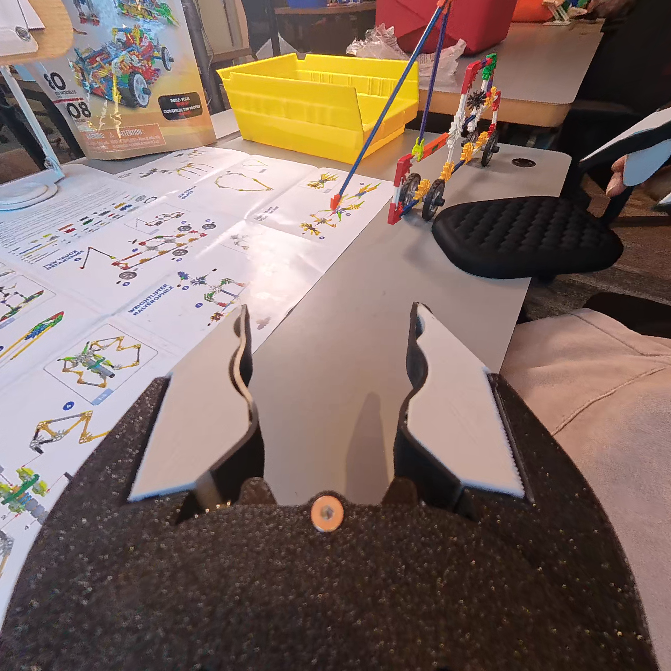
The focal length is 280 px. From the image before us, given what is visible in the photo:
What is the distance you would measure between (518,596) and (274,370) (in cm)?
19.2

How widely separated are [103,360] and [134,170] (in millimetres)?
412

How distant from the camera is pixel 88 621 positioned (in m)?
0.041

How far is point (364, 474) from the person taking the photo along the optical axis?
17.1 cm

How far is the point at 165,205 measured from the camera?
39.4 centimetres

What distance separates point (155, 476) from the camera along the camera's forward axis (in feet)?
0.203

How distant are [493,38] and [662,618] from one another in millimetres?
1226

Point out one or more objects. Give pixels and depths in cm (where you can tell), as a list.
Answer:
- counter (363, 290): 27.5 cm
- rod-and-connector toy (446, 159)

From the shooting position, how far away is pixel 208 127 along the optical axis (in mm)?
536

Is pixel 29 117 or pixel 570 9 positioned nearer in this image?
pixel 29 117

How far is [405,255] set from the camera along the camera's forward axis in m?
0.309

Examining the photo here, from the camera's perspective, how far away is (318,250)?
319 mm

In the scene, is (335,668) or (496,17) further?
(496,17)

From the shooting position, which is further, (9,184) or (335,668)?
(9,184)

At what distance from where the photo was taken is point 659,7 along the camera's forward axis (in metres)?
0.741

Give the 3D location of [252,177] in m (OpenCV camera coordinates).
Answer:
(-0.130, -0.249, 0.443)

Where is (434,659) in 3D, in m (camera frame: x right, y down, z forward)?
(0.013, 0.043, 0.037)

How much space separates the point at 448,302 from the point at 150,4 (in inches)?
23.83
